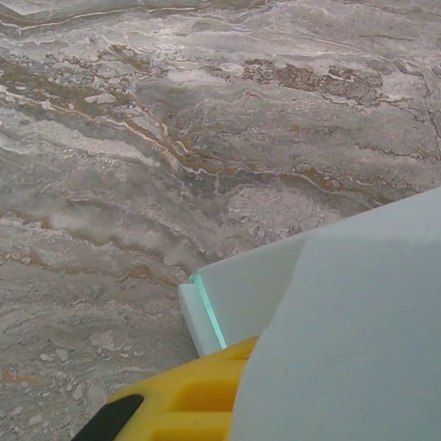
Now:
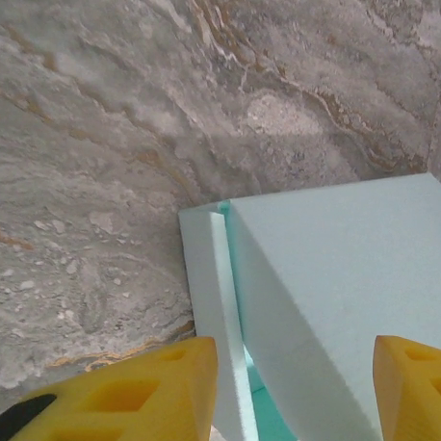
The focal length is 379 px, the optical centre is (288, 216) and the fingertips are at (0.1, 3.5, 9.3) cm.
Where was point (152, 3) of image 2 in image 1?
[123, 157]
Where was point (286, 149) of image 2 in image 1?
[278, 228]
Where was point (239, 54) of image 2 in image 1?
[207, 167]
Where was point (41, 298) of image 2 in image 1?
[50, 430]
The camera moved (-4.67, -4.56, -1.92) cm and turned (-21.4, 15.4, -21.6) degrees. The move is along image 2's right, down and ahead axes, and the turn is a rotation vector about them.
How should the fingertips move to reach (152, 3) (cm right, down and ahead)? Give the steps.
In image 1: (123, 157)
Lens distortion: small
Corrected for the turn = (123, 157) rotated by (21.4, -15.4, 21.6) degrees = (15, -141)
Shift in y = -141 - 3 = -144 px
Pixels from centre = -141 - 216 = -357 px
Depth = (focal length · move down - pixels from centre · move ahead) / shift = (379 · (-4.56) - (-357) · (-1.92)) / (-144) = (-1728.24 - 685.44) / (-144) = -2413.68 / (-144) = 16.8 cm
Right of the camera ≈ -6.1 cm
Down from the camera ≈ -9.6 cm
From the fingertips = (right, down, depth) - fingertips = (-6.1, -9.6, 16.8) - (0.1, 3.5, 9.3) = (-6.2, -13.1, 7.5) cm
Would closing now pinch that exact spot? no
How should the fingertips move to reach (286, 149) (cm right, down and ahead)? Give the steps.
In image 1: (278, 228)
Lens distortion: small
Corrected for the turn = (278, 228) rotated by (21.4, -15.4, 21.6) degrees = (195, 55)
Shift in y = 55 - 149 = -94 px
Pixels from centre = 55 - 216 = -161 px
Depth = (focal length · move down - pixels from centre · move ahead) / shift = (379 · (-4.56) - (-161) · (-1.92)) / (-94) = (-1728.24 - 309.12) / (-94) = -2037.36 / (-94) = 21.7 cm
Right of the camera = (x - centre x) · depth / focal length = (286 - 288) · 21.7 / 379 = -0.1 cm
Down from the camera = (y - centre y) · depth / focal length = (149 - 216) · 21.7 / 379 = -3.8 cm
From the fingertips = (right, down, depth) - fingertips = (-0.1, -3.8, 21.7) - (0.1, 3.5, 9.3) = (-0.2, -7.3, 12.4) cm
Would closing now pinch that exact spot? no
